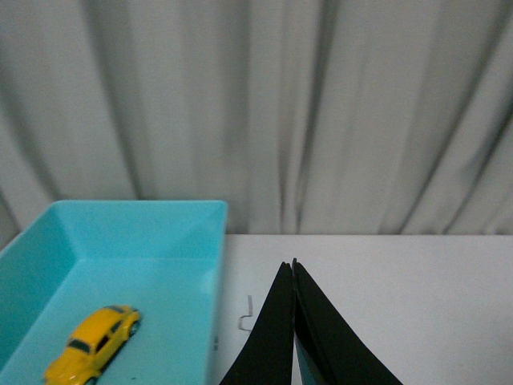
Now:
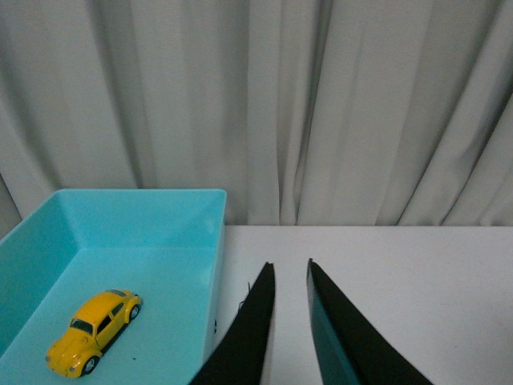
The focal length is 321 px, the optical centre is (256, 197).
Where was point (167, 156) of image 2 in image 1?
[166, 165]
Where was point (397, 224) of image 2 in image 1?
[399, 233]
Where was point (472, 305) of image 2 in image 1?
[477, 318]
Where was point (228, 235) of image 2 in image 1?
[229, 244]
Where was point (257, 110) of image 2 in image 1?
[259, 120]
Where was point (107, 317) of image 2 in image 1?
[106, 335]
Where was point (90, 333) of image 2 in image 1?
[88, 353]
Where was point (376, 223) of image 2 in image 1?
[378, 232]
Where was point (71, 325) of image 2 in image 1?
[69, 344]
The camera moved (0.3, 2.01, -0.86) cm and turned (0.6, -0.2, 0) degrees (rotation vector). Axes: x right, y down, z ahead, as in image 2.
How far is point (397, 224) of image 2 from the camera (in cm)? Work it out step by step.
Match in image 1: (399, 233)
Lens distortion: small
Without the rotation = (399, 233) rotated by (-0.6, 0.2, 0) degrees = (401, 236)
Shift in y = 236 - 224 = 12 px
Pixels from centre = 236 - 197 = 39 px
Depth = (focal length * move down - pixels from centre * move ahead) / shift = (321 * 2.01 - 39 * (-0.86)) / 12 = (645.21 - (-33.54)) / 12 = 678.75 / 12 = 56.6 cm
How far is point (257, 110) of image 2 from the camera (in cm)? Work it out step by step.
Match in image 1: (259, 120)
Lens distortion: small
Without the rotation = (259, 120) rotated by (-0.6, 0.2, 0) degrees = (260, 124)
Shift in y = 124 - 110 = 14 px
Pixels from centre = 124 - 197 = -73 px
Depth = (focal length * move down - pixels from centre * move ahead) / shift = (321 * 2.01 - (-73) * (-0.86)) / 14 = (645.21 - 62.78) / 14 = 582.43 / 14 = 41.6 cm
